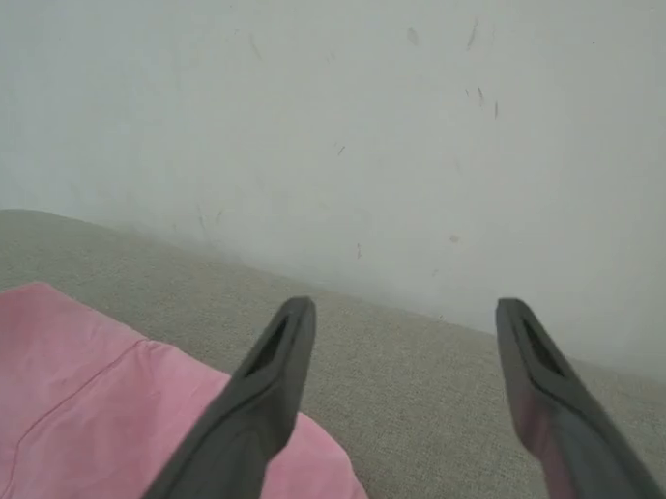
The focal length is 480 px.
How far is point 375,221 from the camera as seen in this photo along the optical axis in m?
0.591

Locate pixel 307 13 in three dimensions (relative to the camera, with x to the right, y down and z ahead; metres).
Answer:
(-0.026, -0.255, 0.522)

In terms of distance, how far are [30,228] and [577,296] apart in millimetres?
648

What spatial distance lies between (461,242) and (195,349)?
0.307m

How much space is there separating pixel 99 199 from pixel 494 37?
0.671 meters

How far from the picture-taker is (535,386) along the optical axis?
74mm

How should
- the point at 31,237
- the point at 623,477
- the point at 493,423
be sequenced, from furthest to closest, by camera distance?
the point at 31,237, the point at 493,423, the point at 623,477

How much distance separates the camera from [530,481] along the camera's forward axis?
0.276 metres

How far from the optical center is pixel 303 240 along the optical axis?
0.660 m

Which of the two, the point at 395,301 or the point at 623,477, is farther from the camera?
the point at 395,301

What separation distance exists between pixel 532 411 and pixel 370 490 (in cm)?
23.0

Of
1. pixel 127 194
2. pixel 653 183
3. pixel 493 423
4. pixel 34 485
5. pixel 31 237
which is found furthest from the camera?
pixel 127 194

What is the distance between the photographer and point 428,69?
482mm

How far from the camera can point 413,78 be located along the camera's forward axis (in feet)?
1.619

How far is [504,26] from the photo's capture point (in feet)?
1.415

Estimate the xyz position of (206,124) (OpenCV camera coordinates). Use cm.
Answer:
(-16.3, -16.4, 65.6)

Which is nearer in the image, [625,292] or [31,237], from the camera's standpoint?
[625,292]

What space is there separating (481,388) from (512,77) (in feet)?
0.972

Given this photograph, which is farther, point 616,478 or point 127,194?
point 127,194

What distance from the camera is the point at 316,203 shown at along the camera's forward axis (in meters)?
0.623

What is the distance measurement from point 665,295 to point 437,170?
27.6 cm

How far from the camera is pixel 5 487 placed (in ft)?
0.793

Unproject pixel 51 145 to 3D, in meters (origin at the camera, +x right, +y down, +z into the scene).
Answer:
(-0.447, -0.168, 0.832)
